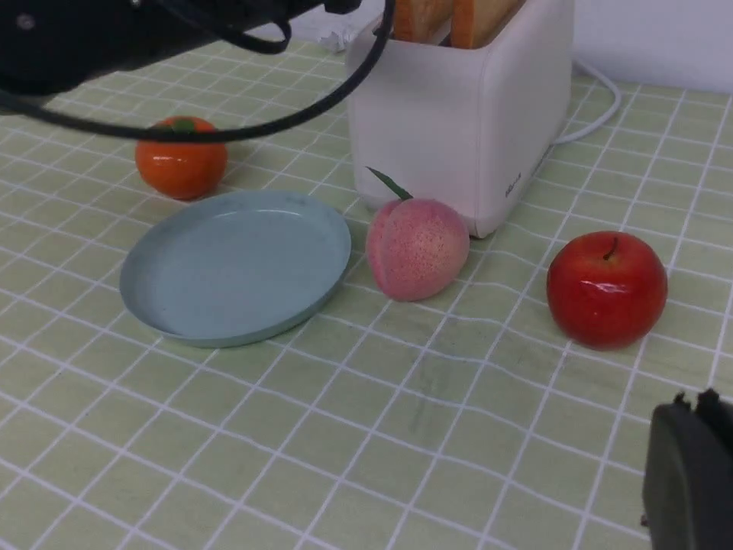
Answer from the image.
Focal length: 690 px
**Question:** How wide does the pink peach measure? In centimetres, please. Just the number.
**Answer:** 7.7

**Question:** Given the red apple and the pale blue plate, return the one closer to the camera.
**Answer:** red apple

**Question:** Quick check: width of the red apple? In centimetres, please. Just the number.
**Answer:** 7.8

